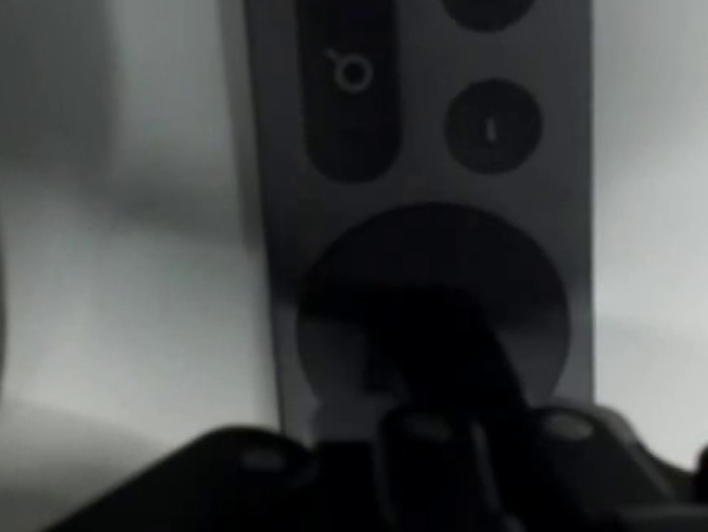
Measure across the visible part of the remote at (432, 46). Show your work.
Real size ≈ 4.6 cm
Endpoints: (246, 48), (589, 45)
Size in the image = √((589 - 246)² + (48 - 45)²) = 343 px
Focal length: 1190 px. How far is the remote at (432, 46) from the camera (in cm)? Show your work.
Distance from the camera = focal length × real size / size in the image = 1190 × 4.6 / 343 = 16.0 cm
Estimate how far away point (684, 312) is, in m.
0.18
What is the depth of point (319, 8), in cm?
15.8
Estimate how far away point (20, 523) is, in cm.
19.6
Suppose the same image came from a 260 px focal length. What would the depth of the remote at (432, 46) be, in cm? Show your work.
Distance from the camera = focal length × real size / size in the image = 260 × 4.6 / 343 = 3.5 cm
